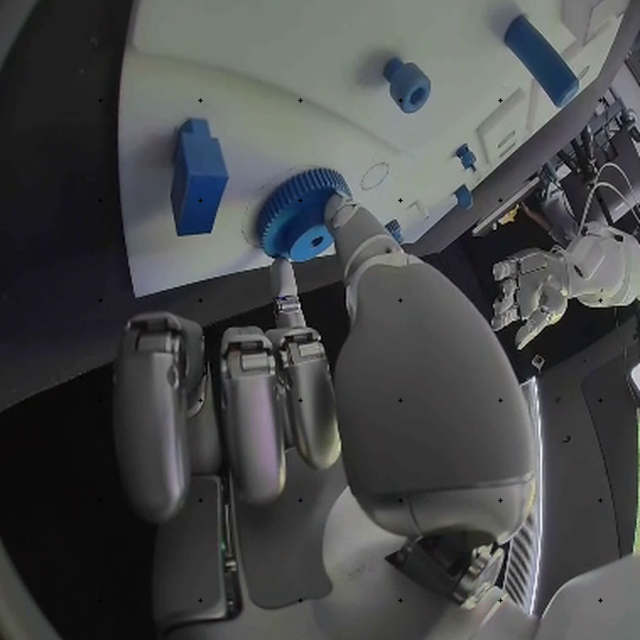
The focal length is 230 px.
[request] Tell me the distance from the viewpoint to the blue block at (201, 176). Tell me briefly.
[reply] 0.052 m from the camera.
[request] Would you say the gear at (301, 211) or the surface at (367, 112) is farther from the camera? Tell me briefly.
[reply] That would be the gear at (301, 211).
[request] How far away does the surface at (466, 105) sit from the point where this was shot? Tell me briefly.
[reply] Looks like 0.095 m.
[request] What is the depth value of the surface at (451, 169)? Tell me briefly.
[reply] Its depth is about 0.182 m.
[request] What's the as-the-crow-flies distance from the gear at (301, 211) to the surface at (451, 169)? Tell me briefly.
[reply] roughly 0.171 m
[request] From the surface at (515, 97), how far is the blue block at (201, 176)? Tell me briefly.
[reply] They're about 0.223 m apart.
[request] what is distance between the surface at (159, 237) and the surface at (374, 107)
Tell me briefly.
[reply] Estimated: 0.106 m.
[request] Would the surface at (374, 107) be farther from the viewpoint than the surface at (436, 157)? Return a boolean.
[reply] False
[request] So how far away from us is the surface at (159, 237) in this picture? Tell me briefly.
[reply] Roughly 0.091 m from the viewpoint.
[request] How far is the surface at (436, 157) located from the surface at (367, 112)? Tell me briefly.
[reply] Somewhere around 0.117 m.
